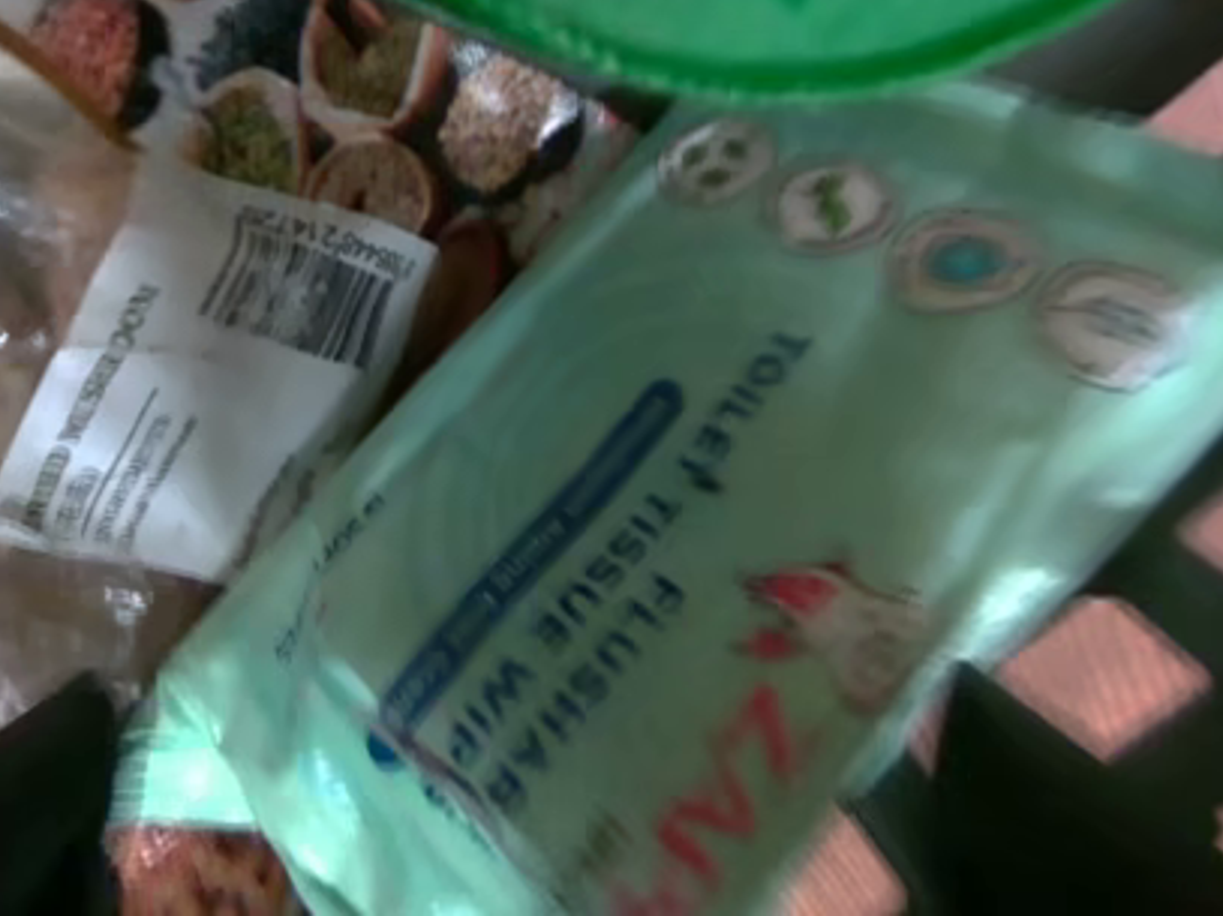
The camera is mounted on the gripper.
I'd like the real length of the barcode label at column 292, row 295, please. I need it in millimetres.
approx. 19 mm
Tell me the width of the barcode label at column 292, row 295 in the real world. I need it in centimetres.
approx. 1.1 cm
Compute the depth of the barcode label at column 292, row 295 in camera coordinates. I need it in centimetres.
approx. 10.9 cm
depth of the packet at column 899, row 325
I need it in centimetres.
approx. 9.4 cm
